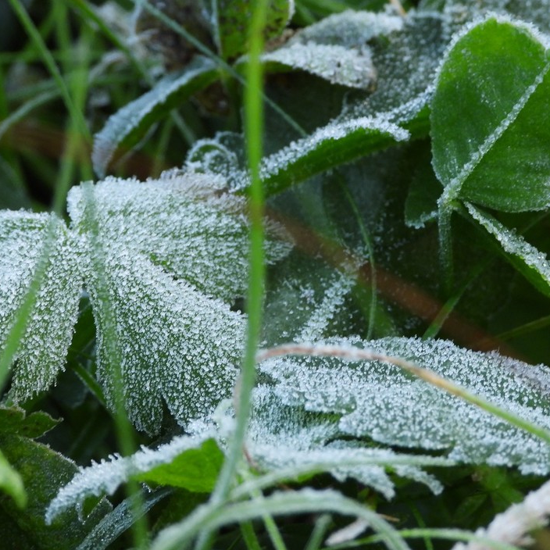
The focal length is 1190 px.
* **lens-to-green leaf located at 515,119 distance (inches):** 4.8
